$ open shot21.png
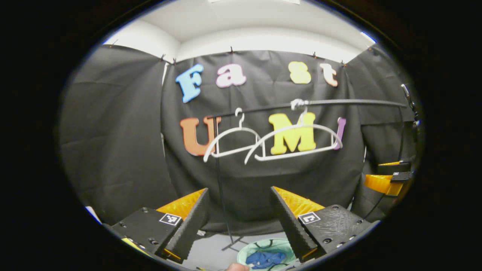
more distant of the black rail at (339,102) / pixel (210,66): Pixel (210,66).
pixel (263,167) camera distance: 30.1 inches.
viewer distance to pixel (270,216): 31.1 inches.
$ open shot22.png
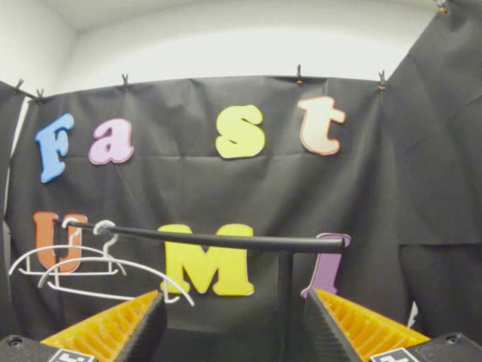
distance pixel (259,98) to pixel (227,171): 16.0 inches.
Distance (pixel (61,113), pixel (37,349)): 54.8 inches.
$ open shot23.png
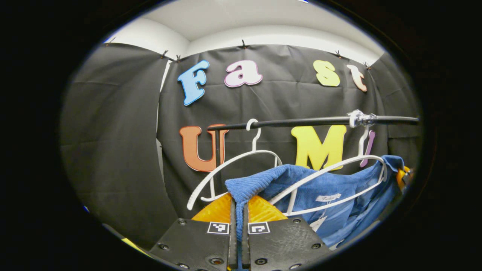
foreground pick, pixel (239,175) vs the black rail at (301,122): The black rail at (301,122).
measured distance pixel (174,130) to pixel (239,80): 19.9 inches.
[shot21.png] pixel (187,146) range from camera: 30.9 inches.
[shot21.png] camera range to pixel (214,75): 30.6 inches.
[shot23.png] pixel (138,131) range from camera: 19.5 inches.
